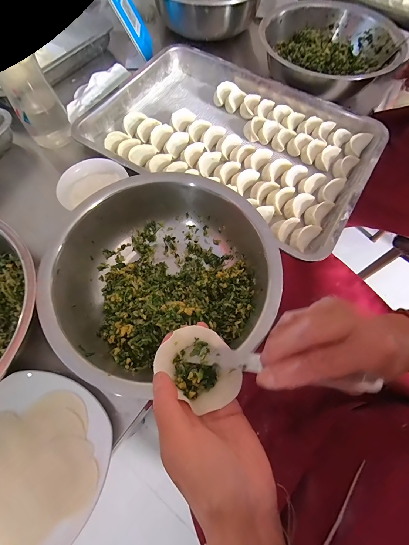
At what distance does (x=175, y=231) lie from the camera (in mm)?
410

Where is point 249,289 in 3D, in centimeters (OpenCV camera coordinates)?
(6.0, 2.3, 33.6)

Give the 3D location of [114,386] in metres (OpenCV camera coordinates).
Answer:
(-0.092, 0.116, 0.254)

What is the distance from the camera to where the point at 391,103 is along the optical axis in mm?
1166

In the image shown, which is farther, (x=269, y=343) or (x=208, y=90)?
(x=208, y=90)

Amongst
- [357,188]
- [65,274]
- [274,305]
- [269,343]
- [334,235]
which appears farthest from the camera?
[357,188]

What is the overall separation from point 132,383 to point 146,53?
72.4cm

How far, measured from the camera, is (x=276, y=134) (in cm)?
48.3

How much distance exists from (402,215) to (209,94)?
20.10 inches

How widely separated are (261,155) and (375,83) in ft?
1.268

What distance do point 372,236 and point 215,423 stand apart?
1.182m

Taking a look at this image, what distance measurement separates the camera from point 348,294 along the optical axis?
394 millimetres

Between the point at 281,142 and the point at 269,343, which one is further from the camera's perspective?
the point at 281,142

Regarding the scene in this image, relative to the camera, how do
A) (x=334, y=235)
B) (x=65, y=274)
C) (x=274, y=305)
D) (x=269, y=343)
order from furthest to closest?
1. (x=334, y=235)
2. (x=65, y=274)
3. (x=274, y=305)
4. (x=269, y=343)

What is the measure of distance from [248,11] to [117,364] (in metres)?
0.834

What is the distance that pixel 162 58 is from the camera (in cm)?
53.5

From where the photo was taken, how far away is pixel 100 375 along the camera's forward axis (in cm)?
25.8

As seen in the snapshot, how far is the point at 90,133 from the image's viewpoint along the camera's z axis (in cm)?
47.2

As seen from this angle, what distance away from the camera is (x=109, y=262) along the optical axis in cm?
38.4

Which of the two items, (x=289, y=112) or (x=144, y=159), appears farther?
(x=289, y=112)

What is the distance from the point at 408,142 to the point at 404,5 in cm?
46.6

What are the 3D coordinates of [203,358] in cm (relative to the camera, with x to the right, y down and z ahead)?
(-0.1, 7.8, 22.6)

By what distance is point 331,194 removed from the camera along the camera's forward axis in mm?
425
